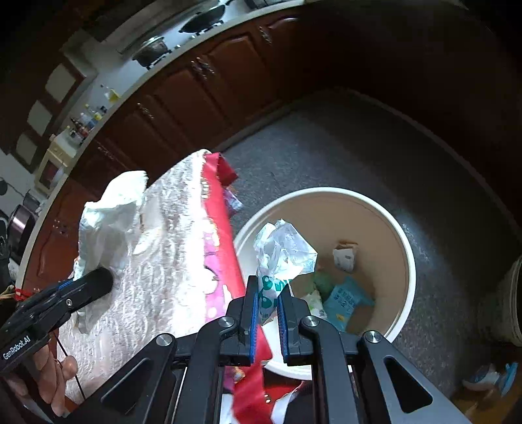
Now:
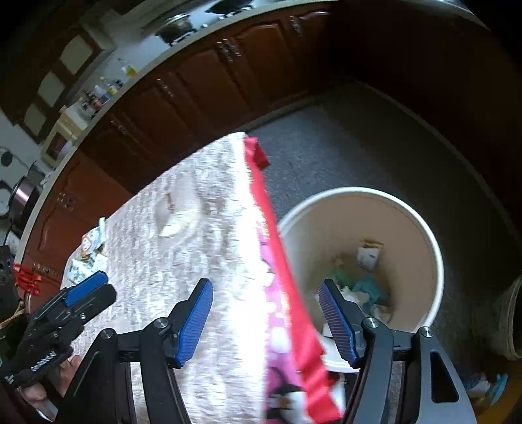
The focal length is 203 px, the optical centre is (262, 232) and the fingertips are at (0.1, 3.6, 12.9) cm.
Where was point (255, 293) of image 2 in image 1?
[195, 299]
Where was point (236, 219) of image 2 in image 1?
[186, 232]
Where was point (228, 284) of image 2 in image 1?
[175, 292]
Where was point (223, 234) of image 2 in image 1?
[176, 248]
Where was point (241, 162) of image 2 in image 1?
[197, 178]
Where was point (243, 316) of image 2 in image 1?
[184, 320]
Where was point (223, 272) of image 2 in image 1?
[173, 282]
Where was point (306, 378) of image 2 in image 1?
[242, 381]
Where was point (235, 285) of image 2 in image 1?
[180, 292]
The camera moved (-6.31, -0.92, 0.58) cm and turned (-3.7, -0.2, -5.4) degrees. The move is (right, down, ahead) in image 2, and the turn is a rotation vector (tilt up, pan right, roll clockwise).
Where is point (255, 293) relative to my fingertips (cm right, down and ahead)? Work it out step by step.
Match in image 1: (195, 299)
Lens distortion: too large to triangulate
Estimated depth ≈ 18.3 cm
Right of the camera ≈ -0.7 cm
Down from the camera ≈ 5.7 cm
Offset = (right, down, depth) - fingertips = (-0.7, 5.7, 18.3) - (0.1, 3.6, 12.9) = (-0.8, 2.1, 5.4) cm
If I closed now, would that point be between the fingertips? no
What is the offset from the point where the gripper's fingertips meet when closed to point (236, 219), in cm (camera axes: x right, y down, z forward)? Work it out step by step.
Match in image 1: (186, 232)
Lens distortion: too large to triangulate
Estimated depth ≈ 24.0 cm
Right of the camera = (x - centre x) * depth / focal length = (236 - 262) * 24.0 / 203 = -3.1 cm
Down from the camera = (y - centre y) * depth / focal length = (219 - 232) * 24.0 / 203 = -1.5 cm
Offset = (right, down, depth) - fingertips = (-3.1, -1.5, 24.0) - (0.1, 3.6, 12.9) = (-3.2, -5.1, 11.1) cm
If I closed now, would that point be between the fingertips? no
